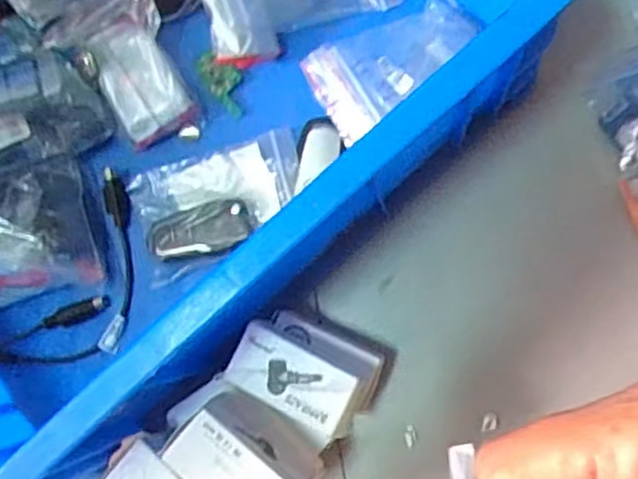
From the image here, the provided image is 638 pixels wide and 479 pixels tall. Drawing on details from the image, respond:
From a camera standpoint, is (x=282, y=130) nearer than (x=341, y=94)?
No

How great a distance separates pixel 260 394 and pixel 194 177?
15.3 centimetres

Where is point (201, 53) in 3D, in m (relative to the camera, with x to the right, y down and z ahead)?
(-0.077, -0.123, 0.445)

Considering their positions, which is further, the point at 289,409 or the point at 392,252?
the point at 392,252

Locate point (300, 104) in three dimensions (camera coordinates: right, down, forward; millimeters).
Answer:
(-12, -87, 434)

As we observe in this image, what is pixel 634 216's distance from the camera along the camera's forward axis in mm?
414

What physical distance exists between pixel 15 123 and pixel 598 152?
0.367m

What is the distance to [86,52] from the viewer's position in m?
0.441

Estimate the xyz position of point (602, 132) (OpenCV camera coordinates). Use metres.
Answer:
(0.175, -0.066, 0.417)

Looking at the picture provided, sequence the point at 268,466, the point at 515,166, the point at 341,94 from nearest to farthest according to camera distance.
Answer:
1. the point at 268,466
2. the point at 341,94
3. the point at 515,166

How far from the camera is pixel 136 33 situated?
1.429 ft

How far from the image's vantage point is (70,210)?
43.4 cm

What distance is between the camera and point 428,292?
17.05 inches

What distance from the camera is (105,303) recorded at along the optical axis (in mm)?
444

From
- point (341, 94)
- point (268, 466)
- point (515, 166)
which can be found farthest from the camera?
point (515, 166)

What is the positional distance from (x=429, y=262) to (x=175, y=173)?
0.576 feet

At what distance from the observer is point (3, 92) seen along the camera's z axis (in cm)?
42.7

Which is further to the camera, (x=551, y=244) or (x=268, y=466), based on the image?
(x=551, y=244)

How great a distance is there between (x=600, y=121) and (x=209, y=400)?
285 millimetres

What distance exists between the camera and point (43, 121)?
0.433m

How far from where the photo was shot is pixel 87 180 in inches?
17.40

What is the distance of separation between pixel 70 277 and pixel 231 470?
169mm

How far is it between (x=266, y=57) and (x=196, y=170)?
8.6 cm
